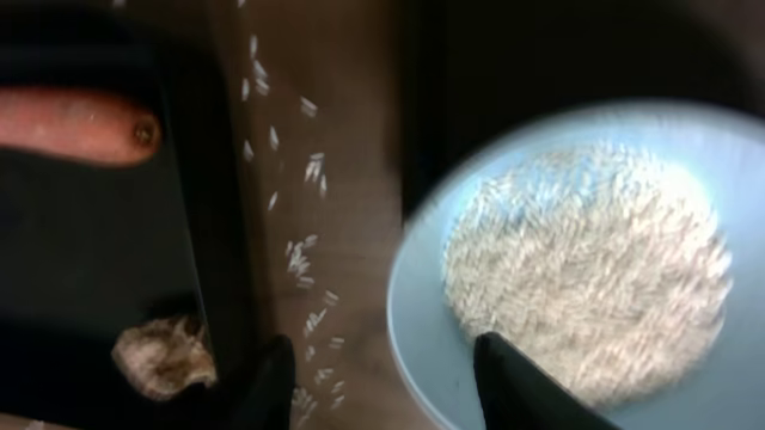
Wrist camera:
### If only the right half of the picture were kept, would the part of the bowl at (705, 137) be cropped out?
No

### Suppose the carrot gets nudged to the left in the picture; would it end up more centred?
No

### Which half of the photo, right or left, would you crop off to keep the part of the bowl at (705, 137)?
Left

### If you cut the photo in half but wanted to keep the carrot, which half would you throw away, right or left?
Right

